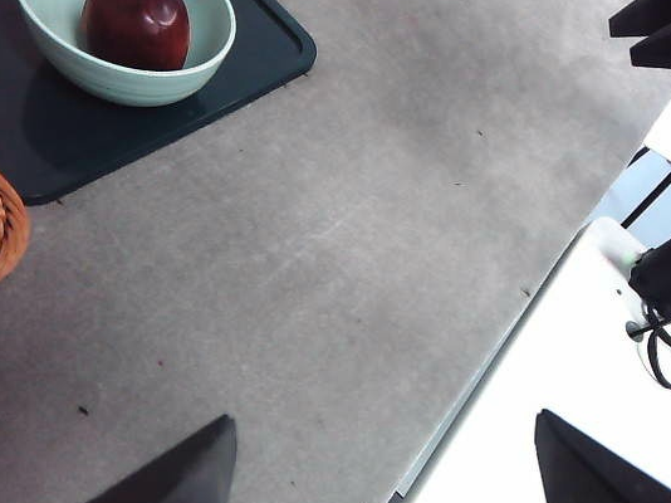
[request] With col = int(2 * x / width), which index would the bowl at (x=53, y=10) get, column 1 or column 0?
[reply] column 0
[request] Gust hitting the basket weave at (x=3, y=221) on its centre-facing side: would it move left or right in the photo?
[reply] left
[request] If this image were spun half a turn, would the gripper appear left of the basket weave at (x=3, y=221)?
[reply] yes
